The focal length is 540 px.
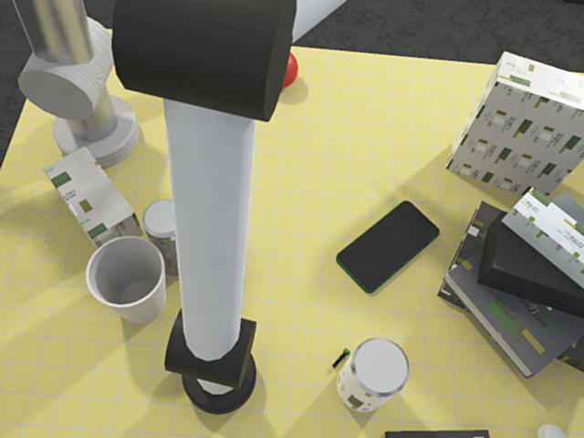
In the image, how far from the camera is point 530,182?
82.6 centimetres

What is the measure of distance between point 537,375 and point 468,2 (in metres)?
1.724

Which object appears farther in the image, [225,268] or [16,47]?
[16,47]

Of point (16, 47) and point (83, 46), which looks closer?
point (83, 46)

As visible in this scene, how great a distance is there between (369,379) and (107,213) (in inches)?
15.82

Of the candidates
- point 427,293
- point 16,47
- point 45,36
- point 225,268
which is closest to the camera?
point 225,268

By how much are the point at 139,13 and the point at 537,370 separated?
2.109 feet

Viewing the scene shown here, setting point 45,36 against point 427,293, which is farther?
point 427,293

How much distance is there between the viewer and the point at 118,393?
0.683 metres

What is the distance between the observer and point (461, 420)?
695 millimetres

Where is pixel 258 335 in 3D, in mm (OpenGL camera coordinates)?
(-45, -157, -729)

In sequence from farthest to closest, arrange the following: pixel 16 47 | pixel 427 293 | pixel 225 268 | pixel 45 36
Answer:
pixel 16 47 > pixel 427 293 > pixel 45 36 > pixel 225 268

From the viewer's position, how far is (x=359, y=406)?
65.7 cm

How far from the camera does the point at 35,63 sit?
0.667 metres

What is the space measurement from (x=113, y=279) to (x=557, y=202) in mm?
643

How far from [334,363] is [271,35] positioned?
1.786 feet

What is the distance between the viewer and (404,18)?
6.557 feet

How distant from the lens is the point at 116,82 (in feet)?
2.994

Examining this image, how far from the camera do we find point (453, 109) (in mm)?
933

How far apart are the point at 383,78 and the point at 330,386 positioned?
541 millimetres

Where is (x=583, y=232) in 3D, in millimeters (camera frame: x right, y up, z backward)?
(363, -16, -673)

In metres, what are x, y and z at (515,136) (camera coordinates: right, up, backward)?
(0.313, 0.116, -0.759)

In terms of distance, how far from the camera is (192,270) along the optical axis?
40.6cm
